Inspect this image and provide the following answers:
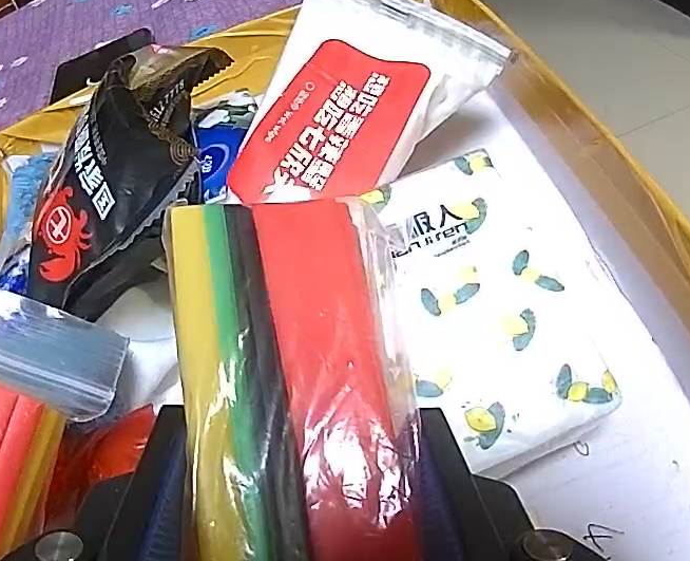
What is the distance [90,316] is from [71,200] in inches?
1.27

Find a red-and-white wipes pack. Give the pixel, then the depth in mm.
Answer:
(363,101), 198 mm

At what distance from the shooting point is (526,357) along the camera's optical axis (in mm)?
133

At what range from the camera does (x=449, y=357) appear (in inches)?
5.29

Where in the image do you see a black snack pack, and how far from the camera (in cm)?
[120, 186], 15.8 cm

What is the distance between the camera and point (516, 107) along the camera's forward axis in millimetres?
212

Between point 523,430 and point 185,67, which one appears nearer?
point 523,430

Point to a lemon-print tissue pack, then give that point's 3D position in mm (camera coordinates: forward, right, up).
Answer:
(500, 313), at (139, 34, -7)

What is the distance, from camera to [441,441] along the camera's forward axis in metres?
0.108

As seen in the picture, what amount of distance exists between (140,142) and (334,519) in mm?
107

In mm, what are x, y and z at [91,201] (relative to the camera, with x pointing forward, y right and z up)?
(162, -67, 21)

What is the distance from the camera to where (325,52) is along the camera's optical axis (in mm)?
206

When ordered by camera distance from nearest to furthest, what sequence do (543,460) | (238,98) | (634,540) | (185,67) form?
(634,540) → (543,460) → (185,67) → (238,98)

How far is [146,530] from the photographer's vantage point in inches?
3.31

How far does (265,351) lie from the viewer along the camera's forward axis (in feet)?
0.389

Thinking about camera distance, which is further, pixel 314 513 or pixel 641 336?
pixel 641 336

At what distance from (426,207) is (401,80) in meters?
0.066

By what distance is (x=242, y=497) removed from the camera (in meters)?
0.105

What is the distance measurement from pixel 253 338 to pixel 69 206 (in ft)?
0.262

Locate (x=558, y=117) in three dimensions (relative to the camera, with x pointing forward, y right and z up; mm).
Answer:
(179, 63, 47)
